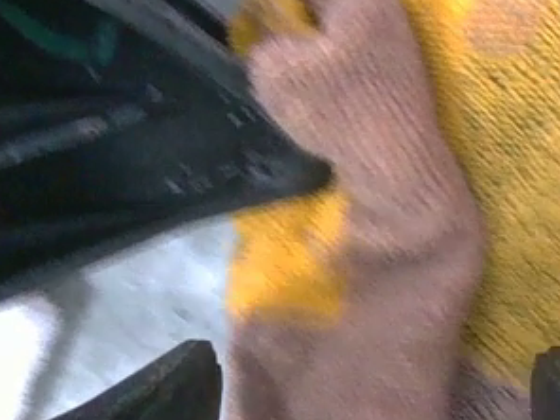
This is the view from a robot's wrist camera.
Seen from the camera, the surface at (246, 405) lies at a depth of 15.6 cm.
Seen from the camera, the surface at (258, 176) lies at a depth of 14.1 cm.
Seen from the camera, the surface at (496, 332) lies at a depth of 14.7 cm.
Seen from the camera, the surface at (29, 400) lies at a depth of 21.1 cm.
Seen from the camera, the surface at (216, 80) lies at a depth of 13.1 cm.
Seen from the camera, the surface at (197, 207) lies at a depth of 14.2 cm.
